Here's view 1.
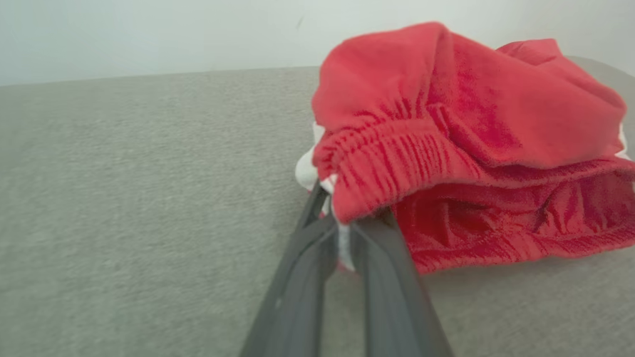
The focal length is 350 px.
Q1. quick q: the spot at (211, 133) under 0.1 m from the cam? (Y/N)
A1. N

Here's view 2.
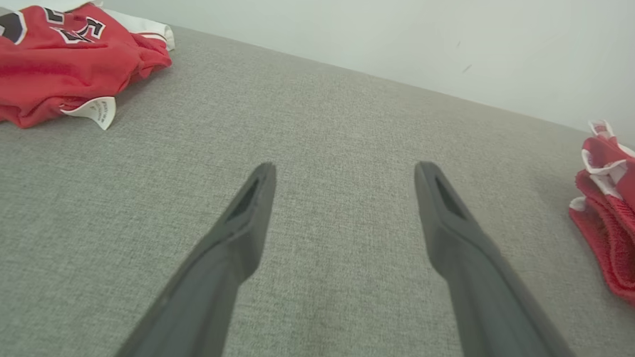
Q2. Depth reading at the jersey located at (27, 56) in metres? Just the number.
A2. 0.220

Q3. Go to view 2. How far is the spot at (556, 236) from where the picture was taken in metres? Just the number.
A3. 0.249

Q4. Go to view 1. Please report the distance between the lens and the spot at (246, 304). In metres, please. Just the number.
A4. 0.144

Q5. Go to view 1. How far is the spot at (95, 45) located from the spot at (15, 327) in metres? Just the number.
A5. 0.396

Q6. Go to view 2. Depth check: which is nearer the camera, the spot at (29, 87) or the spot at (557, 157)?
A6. spot at (29, 87)

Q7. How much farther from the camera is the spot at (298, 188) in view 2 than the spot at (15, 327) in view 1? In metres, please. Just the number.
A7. 0.102

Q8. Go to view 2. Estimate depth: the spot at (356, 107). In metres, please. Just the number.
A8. 0.337

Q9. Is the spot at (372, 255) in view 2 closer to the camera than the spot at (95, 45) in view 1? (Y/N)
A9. Y

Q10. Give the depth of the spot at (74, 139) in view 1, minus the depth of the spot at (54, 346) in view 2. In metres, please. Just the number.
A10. 0.068

